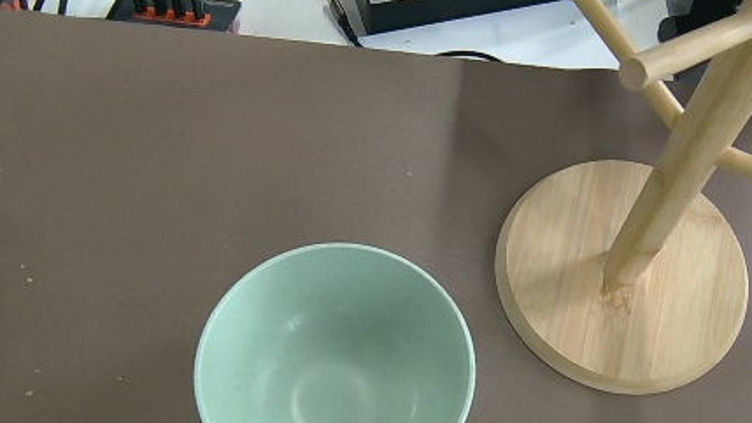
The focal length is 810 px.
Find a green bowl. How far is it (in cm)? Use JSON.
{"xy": [333, 378], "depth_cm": 43.4}
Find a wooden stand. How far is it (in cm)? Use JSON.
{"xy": [623, 283], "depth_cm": 46.5}
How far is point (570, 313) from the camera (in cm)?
46.0
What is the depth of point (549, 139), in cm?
52.2
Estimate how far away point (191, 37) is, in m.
0.533
